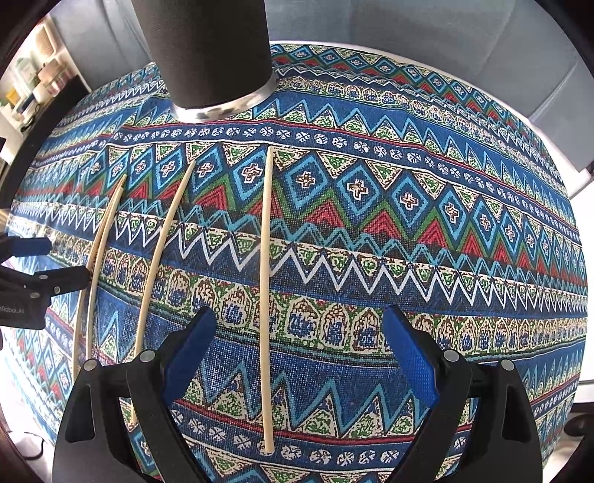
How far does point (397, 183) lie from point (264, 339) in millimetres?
133

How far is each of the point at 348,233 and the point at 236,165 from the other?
9.1cm

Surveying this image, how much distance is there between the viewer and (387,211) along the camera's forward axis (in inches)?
5.44

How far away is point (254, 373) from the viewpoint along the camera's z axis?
10.8 cm

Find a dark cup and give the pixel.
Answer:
(208,56)

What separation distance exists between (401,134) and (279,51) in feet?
0.659

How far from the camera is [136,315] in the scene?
11.8 centimetres

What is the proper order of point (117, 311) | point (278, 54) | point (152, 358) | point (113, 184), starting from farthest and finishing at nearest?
point (278, 54) → point (113, 184) → point (117, 311) → point (152, 358)

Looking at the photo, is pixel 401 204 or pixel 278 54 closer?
pixel 401 204

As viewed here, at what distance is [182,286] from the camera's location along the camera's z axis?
4.89 inches

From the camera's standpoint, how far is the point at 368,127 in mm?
165

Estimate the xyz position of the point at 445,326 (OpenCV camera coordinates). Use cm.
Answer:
(9.1, 4.8, 11.2)

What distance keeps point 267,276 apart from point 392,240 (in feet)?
0.255

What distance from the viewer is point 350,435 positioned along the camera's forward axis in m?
0.093

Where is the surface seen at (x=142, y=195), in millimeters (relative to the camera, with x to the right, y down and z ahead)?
(-123, -41, 149)

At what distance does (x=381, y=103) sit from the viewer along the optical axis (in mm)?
179

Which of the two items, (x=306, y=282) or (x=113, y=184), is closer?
(x=306, y=282)

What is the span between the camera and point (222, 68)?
0.442 ft
